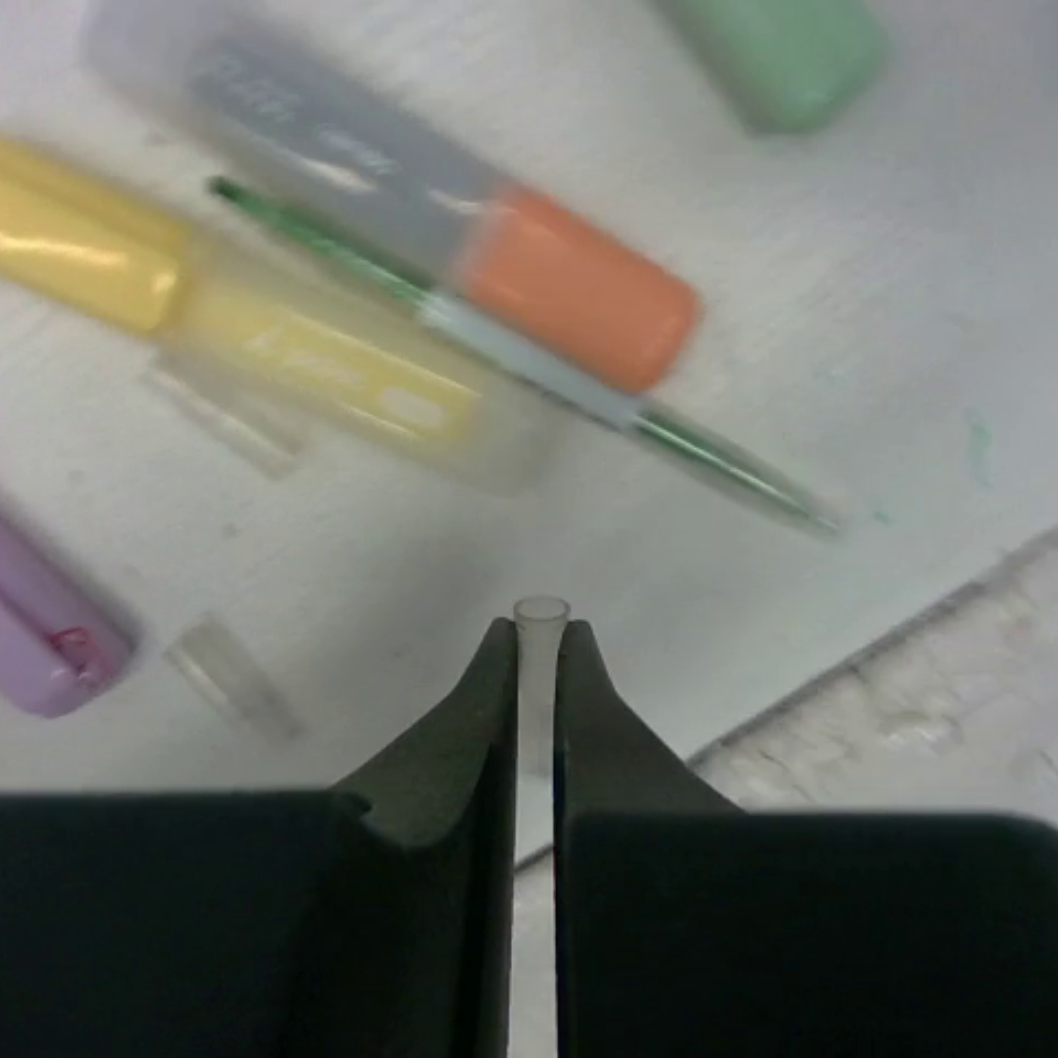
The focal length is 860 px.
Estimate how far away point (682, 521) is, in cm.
18.9
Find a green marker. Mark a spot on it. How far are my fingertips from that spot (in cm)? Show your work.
Where the fingertips would meet: at (536, 677), depth ≈ 14.8 cm
Green marker: at (730, 468), depth ≈ 18.6 cm
Forward = object depth - fingertip depth = 18.6 - 14.8 = 3.8 cm
Right of the fingertips ≈ 4.0 cm
Down from the fingertips ≈ -3.9 cm
Total distance = sqrt(forward^2 + right^2 + down^2) = sqrt(3.8^2 + 4.0^2 + (-3.9)^2) = 6.8 cm
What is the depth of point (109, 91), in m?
0.155
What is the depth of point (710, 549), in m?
0.191
